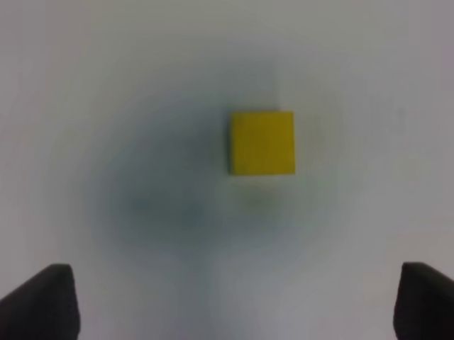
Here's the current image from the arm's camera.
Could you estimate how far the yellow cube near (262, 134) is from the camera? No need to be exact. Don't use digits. Twenty-seven centimetres.
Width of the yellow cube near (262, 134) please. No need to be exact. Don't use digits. Four centimetres.
